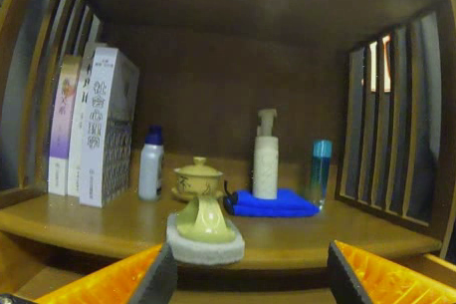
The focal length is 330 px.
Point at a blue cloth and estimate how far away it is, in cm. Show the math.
Pixel: (287, 207)
Opposite edges: (233, 202), (311, 202)
Apparent span = 311 - 233 = 78 px
Actual span: about 11.9 cm
Depth = focal length * actual span / apparent span = 330 * 11.9 / 78 = 50.3 cm
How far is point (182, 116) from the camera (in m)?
0.614
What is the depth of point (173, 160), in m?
0.601
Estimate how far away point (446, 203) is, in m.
0.317
